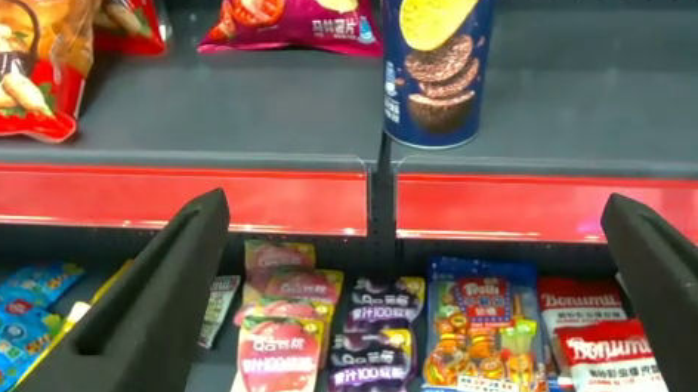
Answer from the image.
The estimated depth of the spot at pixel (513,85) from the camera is 15 in.
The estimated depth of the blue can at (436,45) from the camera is 11 in.
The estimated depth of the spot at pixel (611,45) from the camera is 17 in.
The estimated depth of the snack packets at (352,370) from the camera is 24 in.
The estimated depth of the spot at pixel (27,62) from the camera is 14 in.
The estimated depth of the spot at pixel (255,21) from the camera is 17 in.
